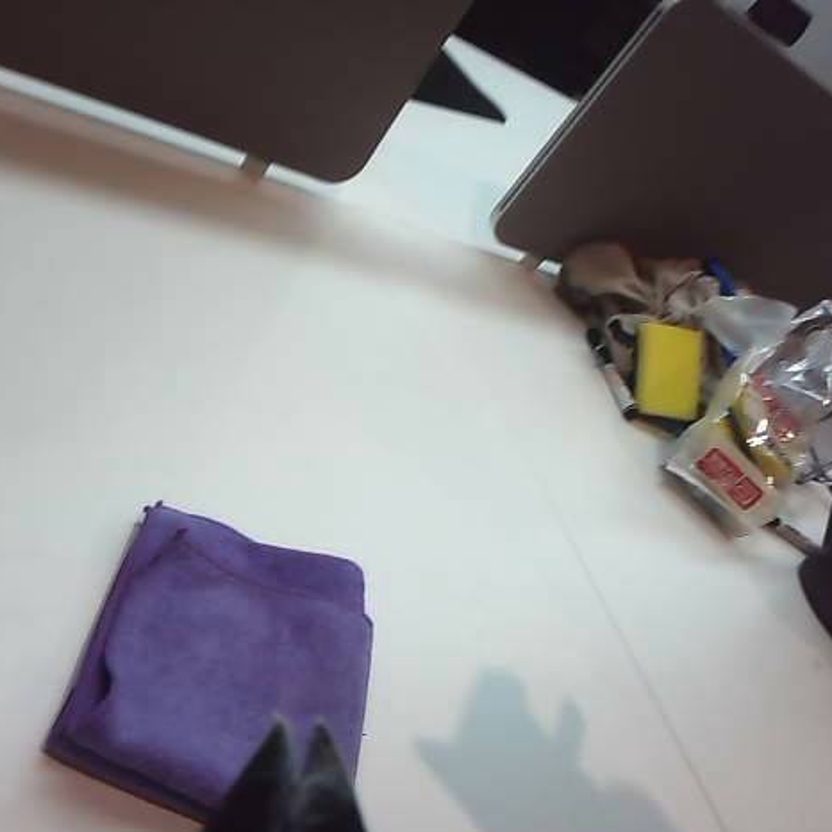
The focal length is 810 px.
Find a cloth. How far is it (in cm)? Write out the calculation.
Location: (220, 652)
Edges: (90, 634), (363, 717)
Span in pixels = √((363 − 90)² + (717 − 634)²) = 285 px
Physical span ≈ 14.9 cm
Distance from the camera = focal length × physical span ÷ span in pixels = 810 × 14.9 ÷ 285 = 42.3 cm
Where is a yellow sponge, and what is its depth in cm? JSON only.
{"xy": [668, 365], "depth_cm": 92.0}
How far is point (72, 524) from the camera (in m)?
0.439
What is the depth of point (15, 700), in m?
0.367
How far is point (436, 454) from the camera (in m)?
0.665
